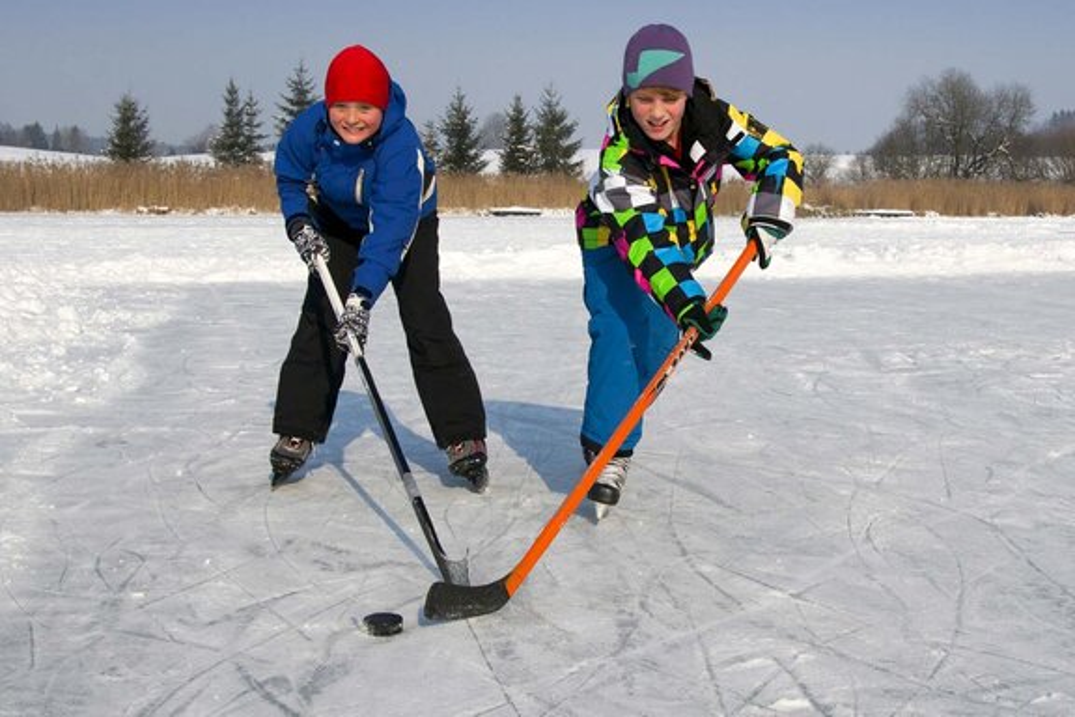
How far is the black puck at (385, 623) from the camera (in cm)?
217.6
